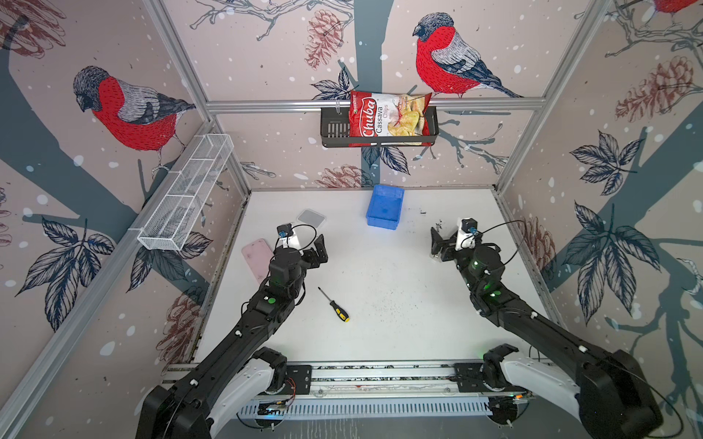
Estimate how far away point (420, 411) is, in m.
0.706
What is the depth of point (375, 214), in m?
1.133
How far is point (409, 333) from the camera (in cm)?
83.9
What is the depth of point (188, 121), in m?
0.881
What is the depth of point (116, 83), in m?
0.629
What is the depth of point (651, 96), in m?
0.603
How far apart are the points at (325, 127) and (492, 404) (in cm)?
97.8
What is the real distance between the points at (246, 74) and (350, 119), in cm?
37.3
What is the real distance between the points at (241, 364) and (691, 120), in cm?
100.0
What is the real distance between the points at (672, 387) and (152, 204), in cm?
130.9
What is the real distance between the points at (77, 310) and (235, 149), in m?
0.742
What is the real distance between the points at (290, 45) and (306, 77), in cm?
10.1
